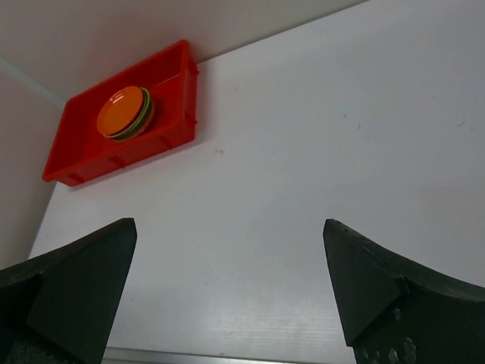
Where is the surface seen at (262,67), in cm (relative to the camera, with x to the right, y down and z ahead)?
(4.5, -26.2, 75.5)

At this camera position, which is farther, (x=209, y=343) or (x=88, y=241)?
(x=209, y=343)

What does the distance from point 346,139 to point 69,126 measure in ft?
2.521

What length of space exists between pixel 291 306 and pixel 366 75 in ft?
1.418

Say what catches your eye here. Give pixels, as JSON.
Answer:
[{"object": "bin", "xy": [175, 111]}]

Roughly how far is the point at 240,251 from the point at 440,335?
509 mm

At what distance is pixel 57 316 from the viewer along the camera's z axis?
87 millimetres

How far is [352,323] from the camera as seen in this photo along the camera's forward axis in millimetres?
112

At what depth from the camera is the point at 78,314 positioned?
9.8 centimetres

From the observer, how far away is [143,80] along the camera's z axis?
916 mm

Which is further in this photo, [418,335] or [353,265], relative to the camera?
[353,265]

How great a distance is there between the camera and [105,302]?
0.117 m

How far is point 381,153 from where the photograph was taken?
527 millimetres

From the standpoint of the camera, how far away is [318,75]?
665 millimetres

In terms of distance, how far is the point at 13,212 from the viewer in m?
0.863

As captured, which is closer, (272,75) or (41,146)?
(272,75)

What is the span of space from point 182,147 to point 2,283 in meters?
0.689

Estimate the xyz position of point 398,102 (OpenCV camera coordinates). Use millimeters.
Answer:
(263, -134, 555)
